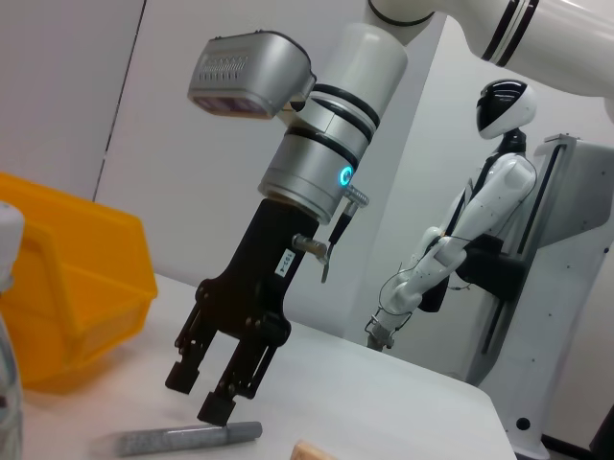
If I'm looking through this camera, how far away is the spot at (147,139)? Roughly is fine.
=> 82 cm
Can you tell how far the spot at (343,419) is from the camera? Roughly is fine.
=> 53 cm
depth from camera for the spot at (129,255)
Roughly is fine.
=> 52 cm
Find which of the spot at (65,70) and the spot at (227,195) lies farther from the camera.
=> the spot at (227,195)
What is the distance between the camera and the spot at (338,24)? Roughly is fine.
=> 77 cm
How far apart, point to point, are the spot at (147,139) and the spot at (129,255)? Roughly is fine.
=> 35 cm
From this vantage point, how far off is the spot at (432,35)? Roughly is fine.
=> 75 cm
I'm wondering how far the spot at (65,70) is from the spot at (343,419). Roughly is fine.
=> 50 cm
